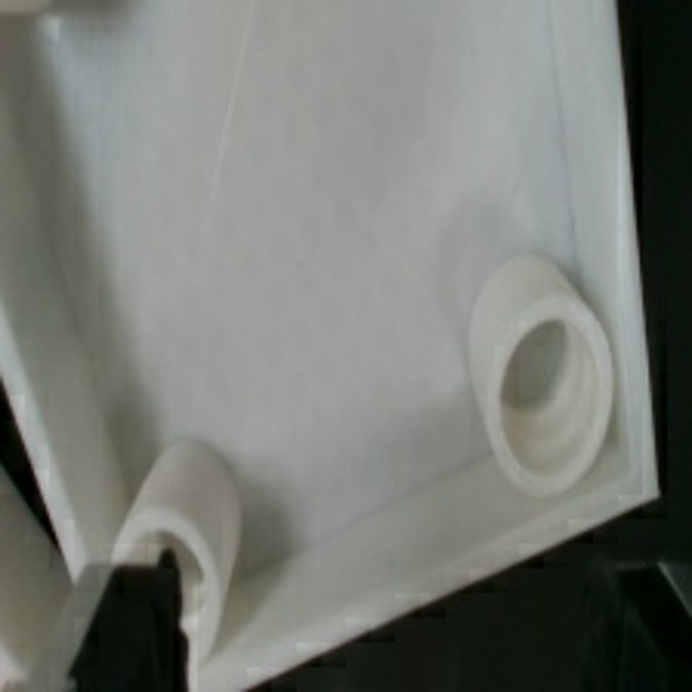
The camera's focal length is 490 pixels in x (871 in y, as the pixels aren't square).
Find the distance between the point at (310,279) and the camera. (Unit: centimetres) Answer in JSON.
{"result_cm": 15.3}

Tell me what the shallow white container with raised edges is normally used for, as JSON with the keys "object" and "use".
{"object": "shallow white container with raised edges", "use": "holding items together in one place"}

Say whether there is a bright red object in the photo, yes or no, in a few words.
No, nothing bright red.

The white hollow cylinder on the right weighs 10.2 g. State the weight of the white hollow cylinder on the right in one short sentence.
The white hollow cylinder on the right weighs 10.2 g.

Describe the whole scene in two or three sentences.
A shallow white tray with raised edges fills most of the view, set against a dark background. Two white hollow cylinders sit inside it near its lower corners, with their open ends visible. Dark gripper parts show at the bottom of the photo, and the image is slightly blurry.

